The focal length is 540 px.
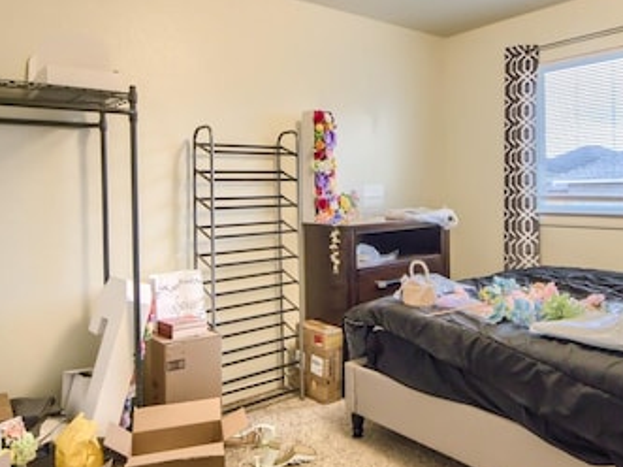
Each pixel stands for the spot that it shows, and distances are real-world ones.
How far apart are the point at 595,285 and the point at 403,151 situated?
1.86 metres

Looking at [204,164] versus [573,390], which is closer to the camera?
[573,390]

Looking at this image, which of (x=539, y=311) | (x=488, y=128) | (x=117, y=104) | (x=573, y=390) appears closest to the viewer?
(x=573, y=390)

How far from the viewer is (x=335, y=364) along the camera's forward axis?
3218mm

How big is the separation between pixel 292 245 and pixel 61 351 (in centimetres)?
138

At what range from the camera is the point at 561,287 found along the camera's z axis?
272 centimetres

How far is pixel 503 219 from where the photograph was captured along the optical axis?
3881 mm

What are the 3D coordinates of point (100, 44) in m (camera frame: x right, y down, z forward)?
(-1.04, -0.96, 2.75)

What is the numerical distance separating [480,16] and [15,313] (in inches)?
134

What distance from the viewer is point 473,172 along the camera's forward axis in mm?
4128

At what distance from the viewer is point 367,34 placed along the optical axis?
12.5 feet

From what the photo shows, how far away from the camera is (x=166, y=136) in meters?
3.01

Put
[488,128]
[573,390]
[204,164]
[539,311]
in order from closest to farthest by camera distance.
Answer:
1. [573,390]
2. [539,311]
3. [204,164]
4. [488,128]

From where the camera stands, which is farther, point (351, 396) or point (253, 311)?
point (253, 311)

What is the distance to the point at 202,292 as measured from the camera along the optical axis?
301cm

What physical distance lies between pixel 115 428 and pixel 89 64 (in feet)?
5.51

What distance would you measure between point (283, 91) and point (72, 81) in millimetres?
1333

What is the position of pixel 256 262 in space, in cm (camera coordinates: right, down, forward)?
(-31, 16, 339)

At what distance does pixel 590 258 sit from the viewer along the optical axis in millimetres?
3374

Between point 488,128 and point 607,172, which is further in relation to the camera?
point 488,128

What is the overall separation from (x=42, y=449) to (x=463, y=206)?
3.14 m

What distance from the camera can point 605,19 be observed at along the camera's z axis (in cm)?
313

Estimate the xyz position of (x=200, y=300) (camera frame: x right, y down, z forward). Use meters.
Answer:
(-0.57, 0.34, 2.98)
